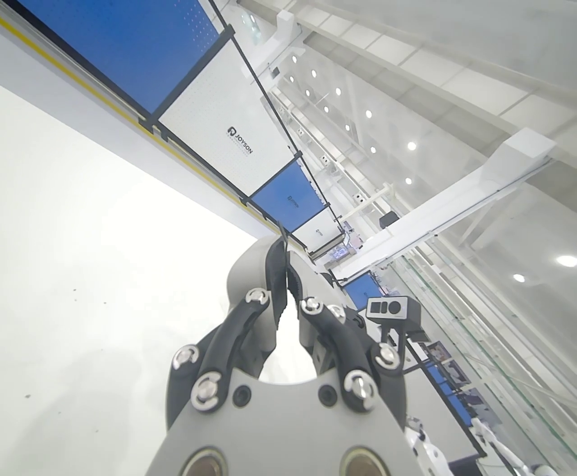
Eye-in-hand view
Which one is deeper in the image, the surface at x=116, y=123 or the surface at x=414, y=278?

the surface at x=414, y=278

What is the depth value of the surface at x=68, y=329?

0.18 m

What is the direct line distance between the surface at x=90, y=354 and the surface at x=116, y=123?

1.92 m

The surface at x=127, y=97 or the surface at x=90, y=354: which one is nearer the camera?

the surface at x=90, y=354

